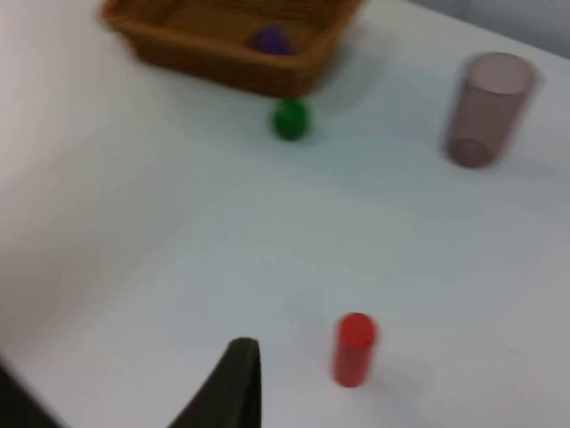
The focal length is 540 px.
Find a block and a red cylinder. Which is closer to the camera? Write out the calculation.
Block: pixel (269, 37), depth ~ 65.7 cm
Red cylinder: pixel (355, 349), depth ~ 36.2 cm
Depths: 36.2 < 65.7
Closer: red cylinder
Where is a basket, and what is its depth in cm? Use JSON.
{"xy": [223, 62], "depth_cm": 59.9}
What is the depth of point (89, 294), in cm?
46.6
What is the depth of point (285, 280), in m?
0.472
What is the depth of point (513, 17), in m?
0.737
